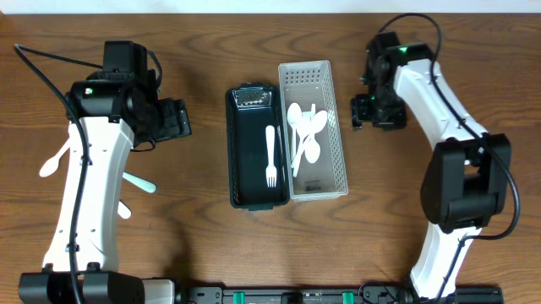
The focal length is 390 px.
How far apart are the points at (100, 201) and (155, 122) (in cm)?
21.3
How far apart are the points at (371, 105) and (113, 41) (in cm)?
49.4
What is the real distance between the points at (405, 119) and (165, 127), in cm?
48.0
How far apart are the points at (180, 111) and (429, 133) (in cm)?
40.7
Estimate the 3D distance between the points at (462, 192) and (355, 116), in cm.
35.0
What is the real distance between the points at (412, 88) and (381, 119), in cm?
20.1
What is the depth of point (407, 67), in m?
0.613
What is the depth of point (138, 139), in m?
0.652
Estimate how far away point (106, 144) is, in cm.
44.8
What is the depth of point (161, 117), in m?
0.643
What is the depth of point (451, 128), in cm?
51.6
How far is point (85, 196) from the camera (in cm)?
42.3
